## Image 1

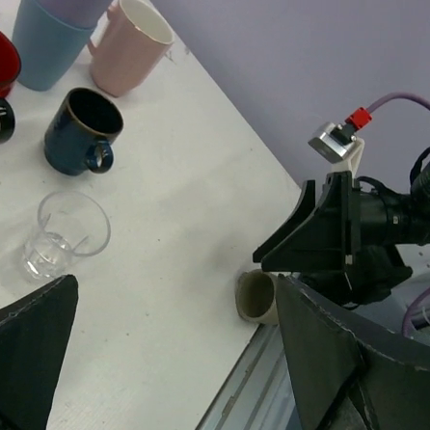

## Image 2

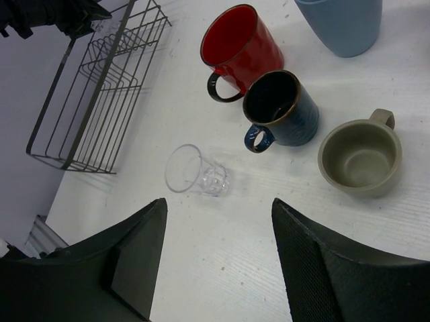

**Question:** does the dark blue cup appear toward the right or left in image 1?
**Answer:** Left

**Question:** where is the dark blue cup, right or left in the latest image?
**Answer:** Right

